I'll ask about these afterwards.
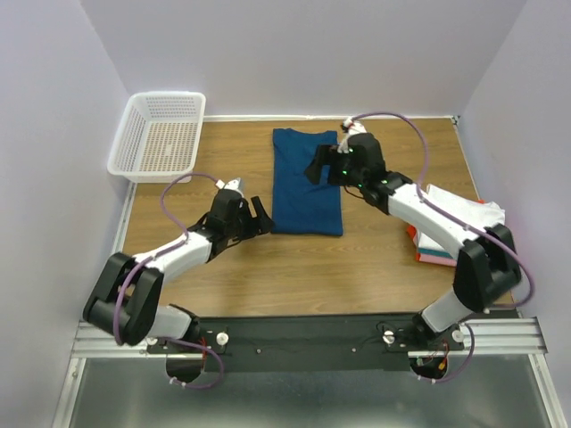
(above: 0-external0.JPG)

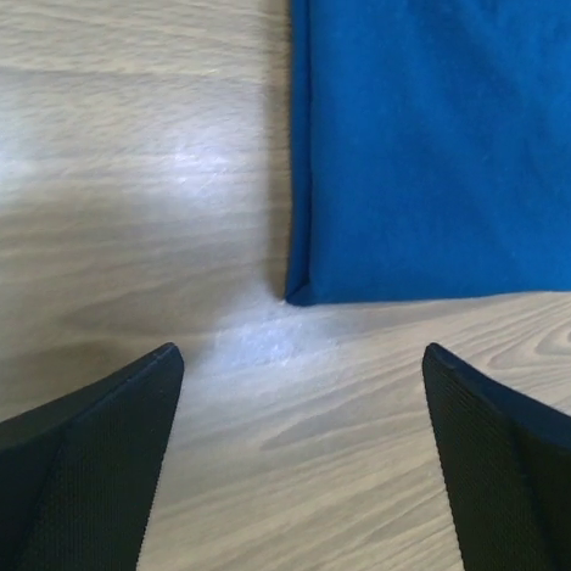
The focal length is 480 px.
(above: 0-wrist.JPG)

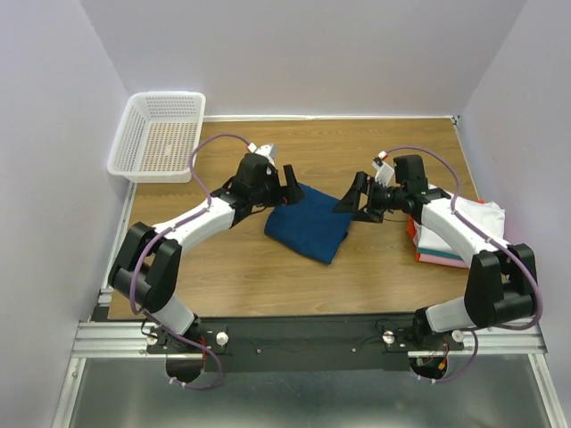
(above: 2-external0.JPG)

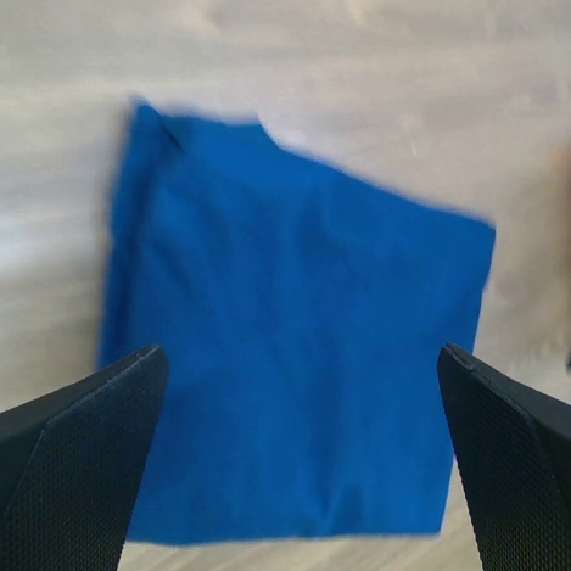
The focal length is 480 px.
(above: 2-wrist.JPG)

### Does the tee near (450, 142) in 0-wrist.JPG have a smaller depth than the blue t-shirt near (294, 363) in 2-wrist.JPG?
yes

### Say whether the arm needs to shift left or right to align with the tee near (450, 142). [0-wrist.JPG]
right

